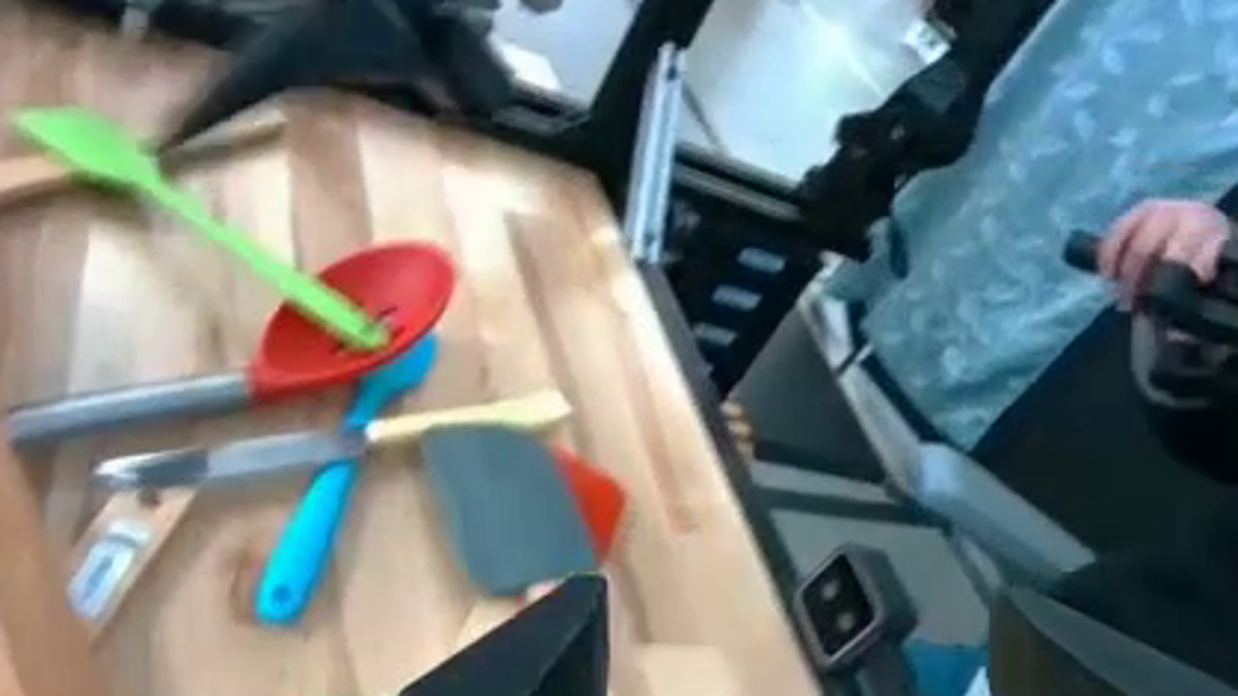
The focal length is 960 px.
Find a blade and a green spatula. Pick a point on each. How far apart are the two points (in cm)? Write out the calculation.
Blade: pixel (247, 460), depth ≈ 37.5 cm
Green spatula: pixel (69, 128), depth ≈ 45.7 cm
Difference across the image ≈ 20.5 cm
Depth difference = 45.7 - 37.5 = 8.2 cm
Total distance = sqrt(difference across the image^2 + depth difference^2) = sqrt(20.5^2 + 8.2^2) = 22.1 cm
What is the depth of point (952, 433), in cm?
264.7
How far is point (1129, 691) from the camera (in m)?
0.077
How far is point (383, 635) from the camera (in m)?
0.363
